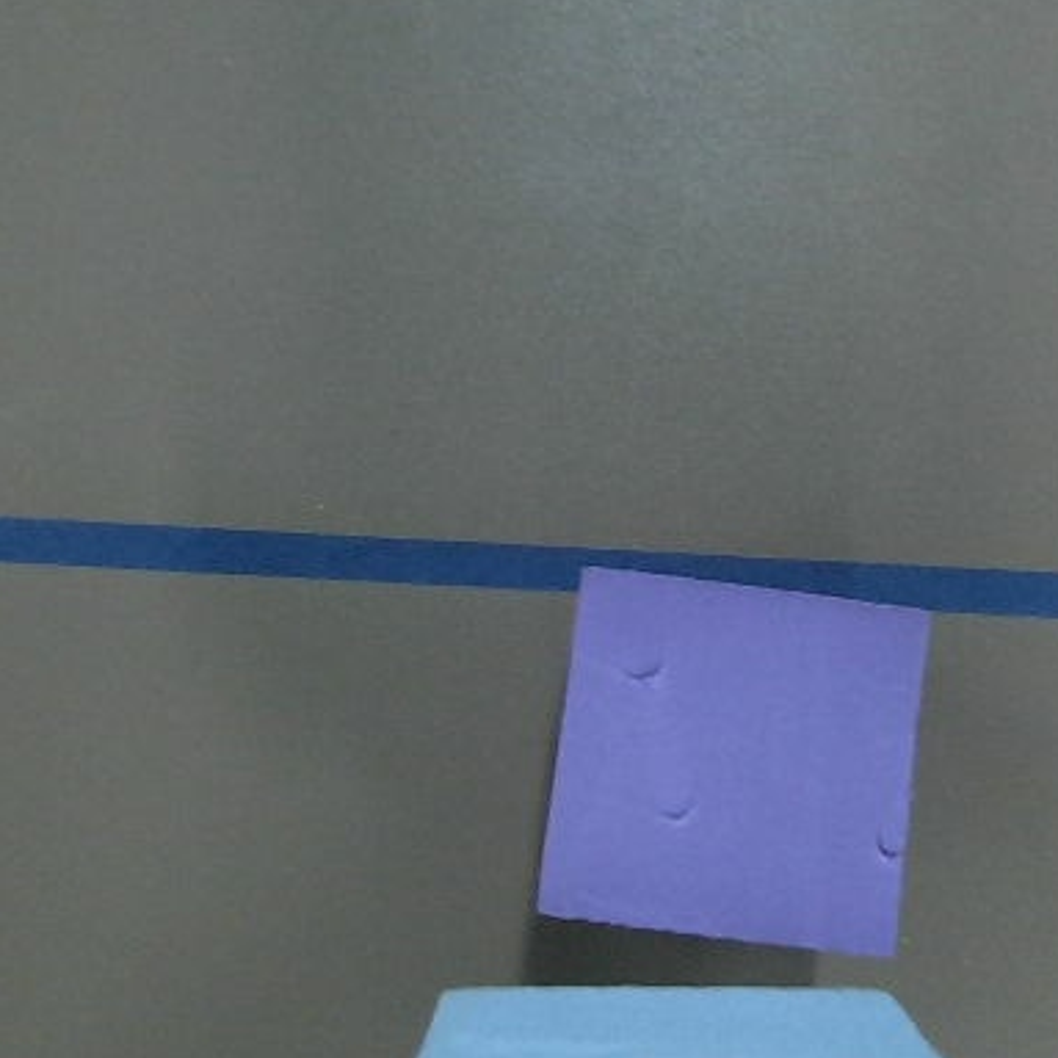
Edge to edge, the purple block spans 2.3 inches.
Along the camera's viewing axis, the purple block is 8.6 inches out.
